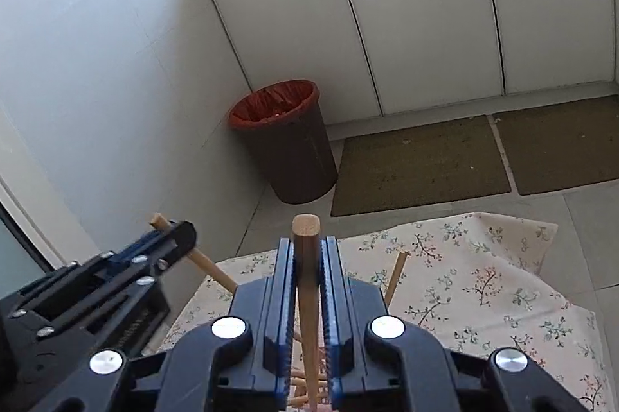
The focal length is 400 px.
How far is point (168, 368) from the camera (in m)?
0.064
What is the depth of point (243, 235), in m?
1.128
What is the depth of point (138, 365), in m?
0.069
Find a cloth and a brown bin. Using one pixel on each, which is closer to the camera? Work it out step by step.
Cloth: at (470, 285), depth: about 47.8 cm
Brown bin: at (277, 120), depth: about 100.0 cm
Depths: 47.8 < 100.0
Closer: cloth
